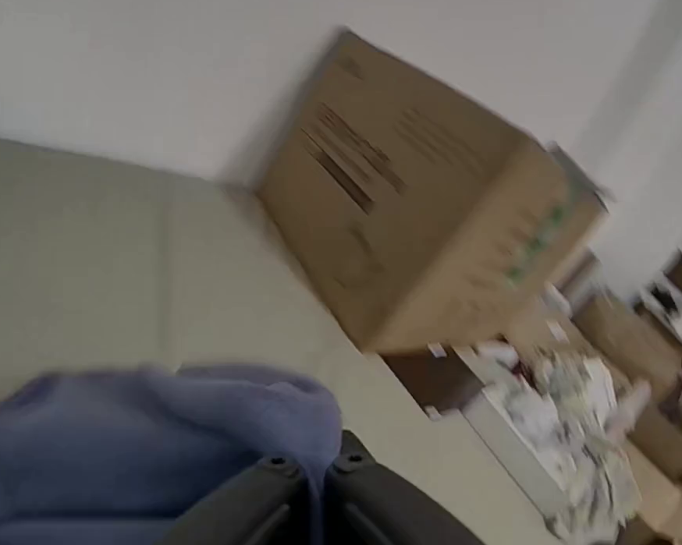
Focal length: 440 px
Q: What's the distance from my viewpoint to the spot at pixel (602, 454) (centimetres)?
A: 82 centimetres.
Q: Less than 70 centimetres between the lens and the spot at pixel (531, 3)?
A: No.
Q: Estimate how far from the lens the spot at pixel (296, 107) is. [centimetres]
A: 107 centimetres.
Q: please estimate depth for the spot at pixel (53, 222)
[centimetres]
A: 64 centimetres.
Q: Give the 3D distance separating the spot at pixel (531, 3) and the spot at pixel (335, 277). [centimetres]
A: 116 centimetres.
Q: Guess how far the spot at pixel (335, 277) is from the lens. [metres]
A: 0.90 metres.
